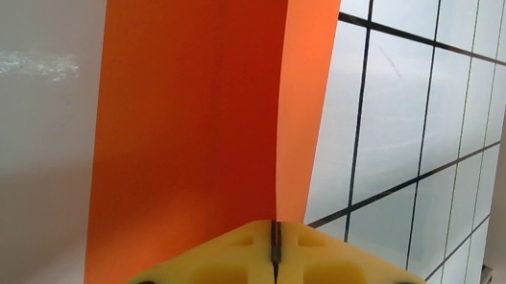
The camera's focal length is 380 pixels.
Hand frame: the sheet @ (196, 90)'s up/down offset from the tool axis in cm? Digits only. Use signs: + is down.
Answer:
-2.2
Could you estimate how far the sheet @ (196, 90) is from the camera in cm? Digits only.
Answer:
12.1
What lateral correction lines the TCP up with the sheet @ (196, 90) in cm? Digits only. Use signs: + is left.
Answer:
+2.5
